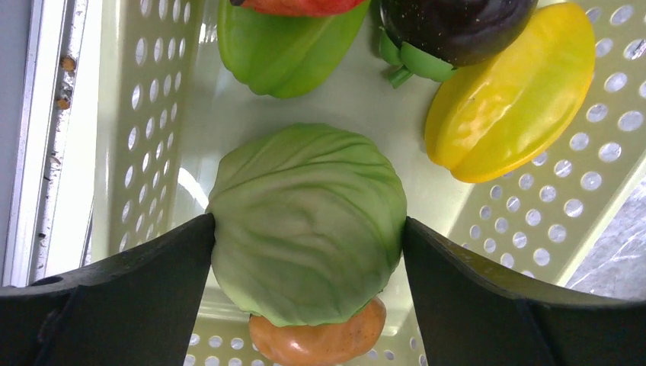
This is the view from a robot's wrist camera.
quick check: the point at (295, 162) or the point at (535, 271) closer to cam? point at (295, 162)
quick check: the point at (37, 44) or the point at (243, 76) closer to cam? point at (243, 76)
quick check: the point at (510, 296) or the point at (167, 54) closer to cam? point at (510, 296)
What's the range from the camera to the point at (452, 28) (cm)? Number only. 13.1
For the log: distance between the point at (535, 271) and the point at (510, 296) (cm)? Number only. 13.4
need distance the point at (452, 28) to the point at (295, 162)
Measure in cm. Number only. 8.3
